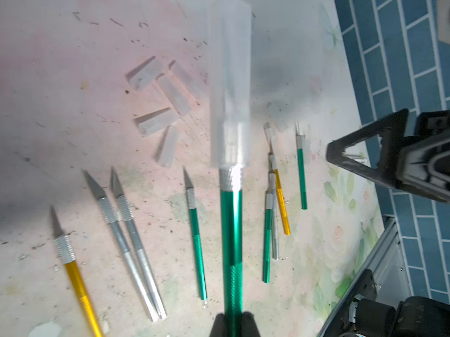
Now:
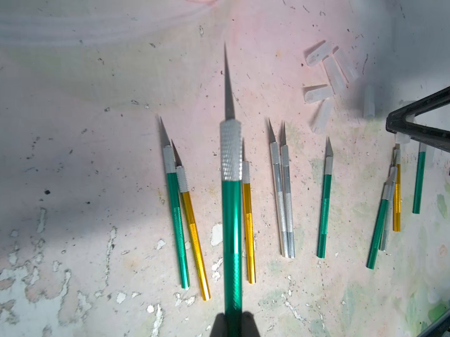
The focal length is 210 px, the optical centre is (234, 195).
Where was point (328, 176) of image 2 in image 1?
[193, 210]
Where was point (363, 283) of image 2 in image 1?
[262, 299]
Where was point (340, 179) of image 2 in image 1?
[212, 206]
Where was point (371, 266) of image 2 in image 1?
[266, 280]
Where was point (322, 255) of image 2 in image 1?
[203, 295]
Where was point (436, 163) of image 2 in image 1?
[316, 154]
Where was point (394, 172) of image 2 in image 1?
[272, 178]
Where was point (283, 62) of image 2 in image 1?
[96, 94]
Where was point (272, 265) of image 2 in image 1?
[140, 335]
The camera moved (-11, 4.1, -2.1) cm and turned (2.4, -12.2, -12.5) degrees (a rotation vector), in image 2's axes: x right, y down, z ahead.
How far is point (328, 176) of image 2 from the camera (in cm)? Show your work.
Same point in image 1: (193, 210)
Lens distortion: small
With the camera's turn undone = (193, 210) rotated by (-2.4, 12.2, 12.5) degrees = (235, 214)
Parallax in x = 235 - 328 = -93 px
Pixels from centre = 235 - 234 = 1 px
Depth = (focal length × move right - pixels from centre × move ahead) / parallax = (210 × (-11) - 1 × (-2.1)) / (-93) = (-2310 - (-2.1)) / (-93) = -2307.9 / (-93) = 24.8 cm
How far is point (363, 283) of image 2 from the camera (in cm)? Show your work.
Same point in image 1: (262, 299)
Lens distortion: small, but non-square pixels can throw off triangulation
Depth ≈ 28.7 cm
